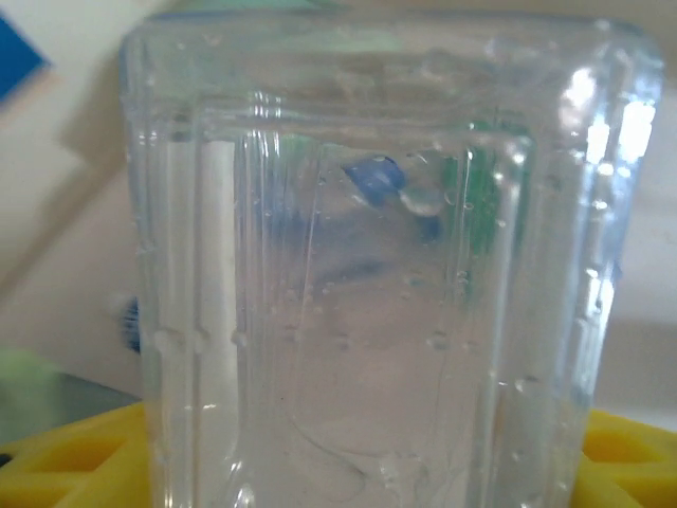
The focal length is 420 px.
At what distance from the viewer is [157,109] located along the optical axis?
112 millimetres

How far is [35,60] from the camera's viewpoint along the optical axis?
445 millimetres

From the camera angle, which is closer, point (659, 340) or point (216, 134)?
point (216, 134)

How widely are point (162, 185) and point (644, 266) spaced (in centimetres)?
43.4

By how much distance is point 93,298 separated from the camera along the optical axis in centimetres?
46.9

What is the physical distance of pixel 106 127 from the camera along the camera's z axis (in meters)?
0.538

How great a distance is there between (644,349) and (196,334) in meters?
0.394

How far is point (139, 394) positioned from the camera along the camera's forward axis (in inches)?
16.19

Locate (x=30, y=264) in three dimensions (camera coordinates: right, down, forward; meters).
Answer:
(-0.381, 0.013, 0.507)

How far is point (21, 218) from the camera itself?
1.633ft

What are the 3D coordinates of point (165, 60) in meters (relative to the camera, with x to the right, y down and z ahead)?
(-0.047, -0.052, 0.112)

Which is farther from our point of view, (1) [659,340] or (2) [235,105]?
(1) [659,340]

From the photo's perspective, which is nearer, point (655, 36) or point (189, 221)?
point (189, 221)

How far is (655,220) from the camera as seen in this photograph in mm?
404

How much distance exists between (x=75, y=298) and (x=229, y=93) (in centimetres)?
46.4

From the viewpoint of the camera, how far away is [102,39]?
491mm

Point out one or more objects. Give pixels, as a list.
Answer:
- clear bottle (360, 296)

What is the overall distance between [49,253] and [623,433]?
23.54 inches
